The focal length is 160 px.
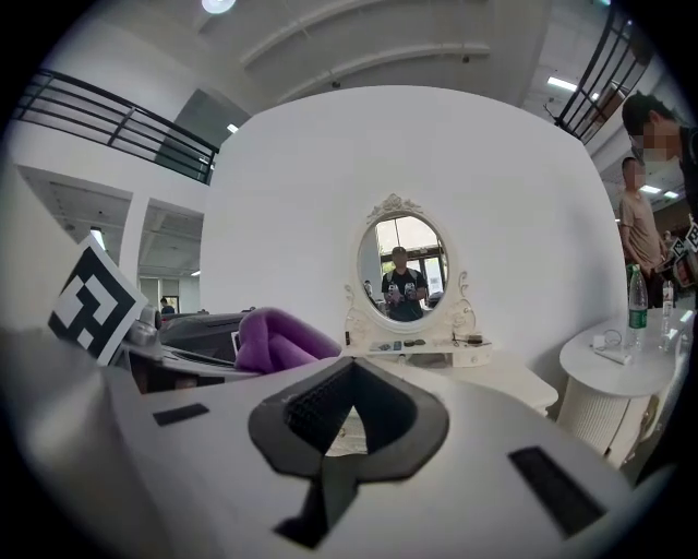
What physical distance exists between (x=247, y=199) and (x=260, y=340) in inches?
64.09

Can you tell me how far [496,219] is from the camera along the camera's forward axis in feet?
2.075

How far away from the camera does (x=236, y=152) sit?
1.505m

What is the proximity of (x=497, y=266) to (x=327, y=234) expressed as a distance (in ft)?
2.957

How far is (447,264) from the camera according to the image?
2.351ft

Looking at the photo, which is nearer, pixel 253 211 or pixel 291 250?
pixel 291 250

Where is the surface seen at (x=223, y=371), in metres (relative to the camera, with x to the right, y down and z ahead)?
(-0.105, 0.076, 0.102)

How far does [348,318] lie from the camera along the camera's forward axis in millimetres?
861

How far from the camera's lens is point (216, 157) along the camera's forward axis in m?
1.762

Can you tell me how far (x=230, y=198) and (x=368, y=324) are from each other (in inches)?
71.61

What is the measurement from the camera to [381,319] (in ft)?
2.664

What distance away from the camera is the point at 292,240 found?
3.348 feet

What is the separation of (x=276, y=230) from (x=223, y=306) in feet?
3.088

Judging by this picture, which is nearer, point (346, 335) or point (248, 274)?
point (346, 335)

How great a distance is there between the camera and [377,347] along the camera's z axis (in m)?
0.745

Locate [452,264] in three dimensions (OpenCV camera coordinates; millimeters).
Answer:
(463, -60, 700)

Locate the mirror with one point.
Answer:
[404,266]
